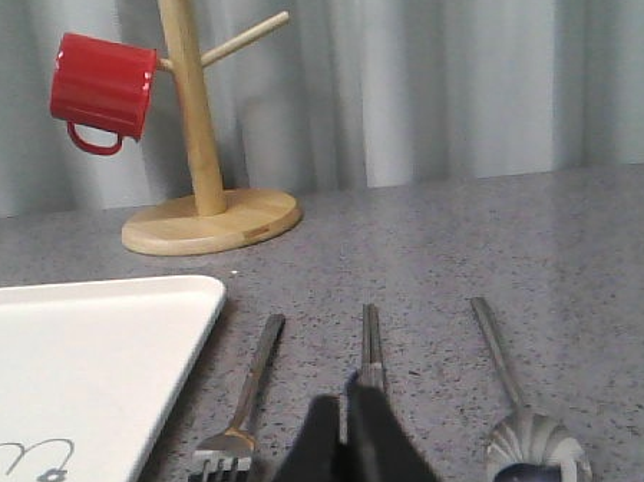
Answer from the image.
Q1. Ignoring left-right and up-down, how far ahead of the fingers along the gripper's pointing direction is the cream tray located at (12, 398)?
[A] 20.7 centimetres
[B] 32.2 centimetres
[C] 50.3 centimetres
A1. [A]

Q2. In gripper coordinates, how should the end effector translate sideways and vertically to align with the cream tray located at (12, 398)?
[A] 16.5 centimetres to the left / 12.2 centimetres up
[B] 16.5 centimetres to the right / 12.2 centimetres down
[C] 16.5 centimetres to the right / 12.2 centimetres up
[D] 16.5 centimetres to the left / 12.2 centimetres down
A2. [D]

